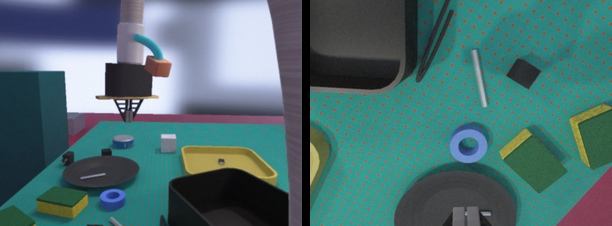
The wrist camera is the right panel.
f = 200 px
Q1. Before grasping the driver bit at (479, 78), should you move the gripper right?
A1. yes

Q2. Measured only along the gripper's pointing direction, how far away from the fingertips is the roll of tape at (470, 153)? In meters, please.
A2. about 0.190 meters

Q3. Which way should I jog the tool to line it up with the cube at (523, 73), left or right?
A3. right

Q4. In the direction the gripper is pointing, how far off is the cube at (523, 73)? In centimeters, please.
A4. about 17.5 centimeters

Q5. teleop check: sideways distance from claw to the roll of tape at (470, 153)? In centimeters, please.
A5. 1.5 centimeters to the right

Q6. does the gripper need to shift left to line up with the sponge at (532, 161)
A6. no

